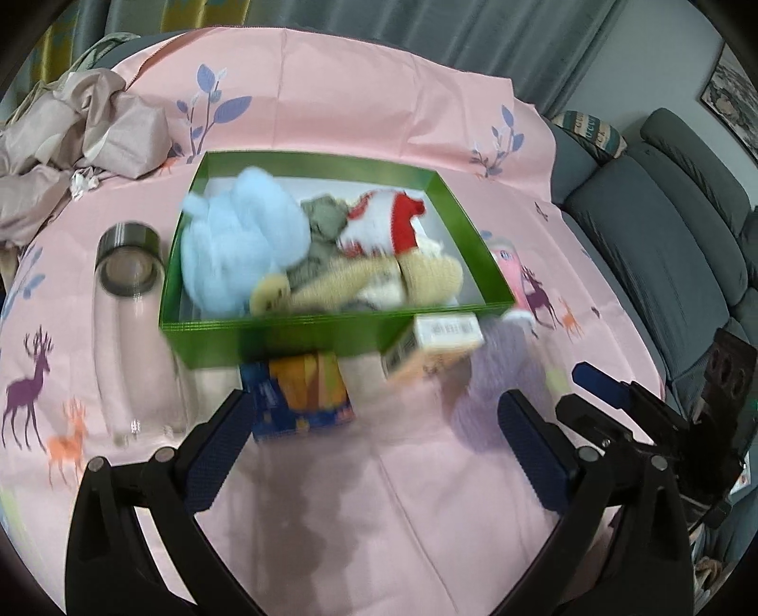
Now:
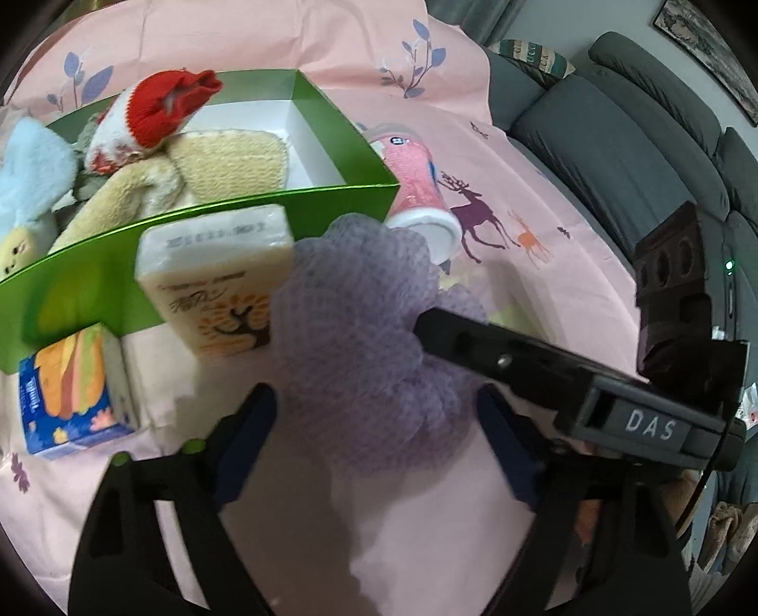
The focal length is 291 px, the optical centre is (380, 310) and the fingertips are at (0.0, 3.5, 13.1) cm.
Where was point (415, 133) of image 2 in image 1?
[513, 247]
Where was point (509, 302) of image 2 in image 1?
[552, 368]
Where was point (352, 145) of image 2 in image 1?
[487, 264]
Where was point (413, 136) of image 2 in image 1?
[513, 250]
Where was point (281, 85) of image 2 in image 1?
[419, 178]
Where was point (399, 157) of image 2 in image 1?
[507, 269]
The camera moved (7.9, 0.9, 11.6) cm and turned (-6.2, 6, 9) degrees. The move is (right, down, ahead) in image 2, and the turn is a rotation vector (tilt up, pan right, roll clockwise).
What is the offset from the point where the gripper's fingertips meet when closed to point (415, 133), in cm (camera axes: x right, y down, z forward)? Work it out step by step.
Same point in image 1: (513, 247)
Lens distortion: too large to triangulate
Estimated depth ≈ 19.6 cm
Right of the camera ≈ 2.7 cm
Down from the camera ≈ -13.7 cm
From the fingertips = (right, down, depth) − fingertips = (2.7, -13.7, 19.6) − (0.0, 3.5, 13.1) = (2.7, -17.2, 6.5) cm
Between the fingers? no
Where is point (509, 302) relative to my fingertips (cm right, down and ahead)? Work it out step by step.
Same point in image 1: (552, 368)
Lens distortion: too large to triangulate
Estimated depth ≈ 21.0 cm
Right of the camera ≈ 10.1 cm
Down from the camera ≈ -0.6 cm
From the fingertips = (right, down, depth) − fingertips = (10.1, -0.6, 21.0) − (0.0, 3.5, 13.1) = (10.1, -4.1, 7.9) cm
Between the fingers? no
